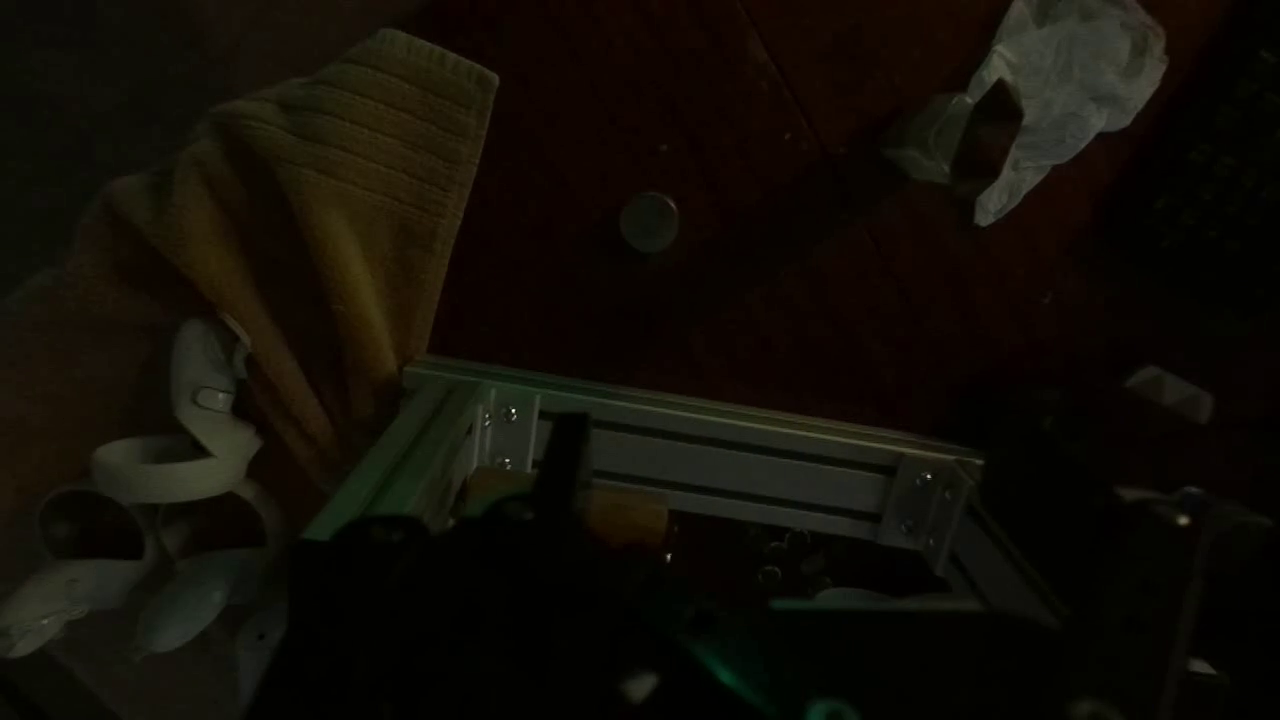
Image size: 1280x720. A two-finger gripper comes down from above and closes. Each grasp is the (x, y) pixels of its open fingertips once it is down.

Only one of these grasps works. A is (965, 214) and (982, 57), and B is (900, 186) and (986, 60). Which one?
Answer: A

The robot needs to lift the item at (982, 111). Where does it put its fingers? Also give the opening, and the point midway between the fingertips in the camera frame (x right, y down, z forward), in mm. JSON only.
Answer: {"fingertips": [[963, 201], [978, 71]], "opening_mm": 71, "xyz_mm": [186, -129, 422]}

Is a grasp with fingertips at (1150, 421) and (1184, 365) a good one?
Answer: Yes

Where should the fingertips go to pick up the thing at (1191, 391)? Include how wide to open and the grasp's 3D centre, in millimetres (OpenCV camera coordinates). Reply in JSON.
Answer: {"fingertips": [[1143, 418], [1186, 366]], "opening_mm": 49, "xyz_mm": [399, 23, 566]}

